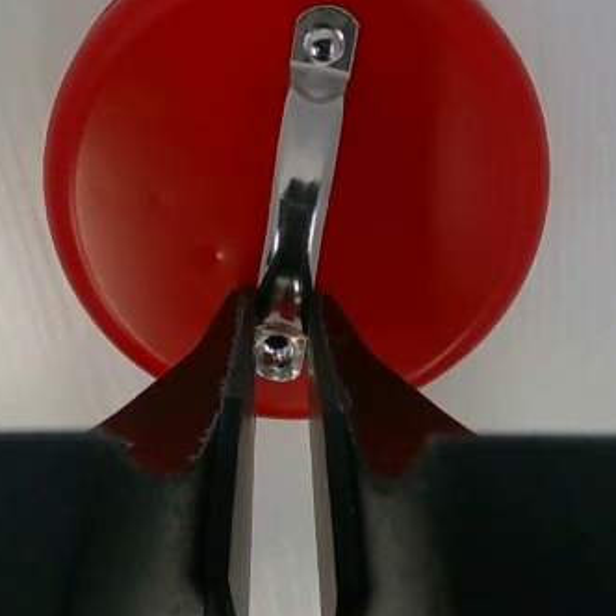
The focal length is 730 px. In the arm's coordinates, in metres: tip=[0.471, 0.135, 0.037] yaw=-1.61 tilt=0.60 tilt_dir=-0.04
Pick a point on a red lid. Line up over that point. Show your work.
Red lid: at (169, 99)
Spot straight below the gripper: (282, 308)
Gap right in the image: about -0.020 m
Gap up in the image: about 0.042 m
Image right, in the arm's axes = (cos(yaw), sin(yaw)) = (cos(-1.61), sin(-1.61)) = (-0.039, -0.999)
Image up, in the arm's axes = (-sin(yaw), cos(yaw)) = (0.999, -0.039)
Move = gap right * image right + gap up * image up = -0.020 * (-0.039, -0.999) + 0.042 * (0.999, -0.039) = (0.043, 0.018) m
Target = tip + move = (0.471, 0.135) + (0.043, 0.018) = (0.514, 0.153) m
Length of the move = sqrt(0.043^2 + 0.018^2) = 0.047 m
Lined up already (within 0.02 m)? 0.047 >= 0.02, so no
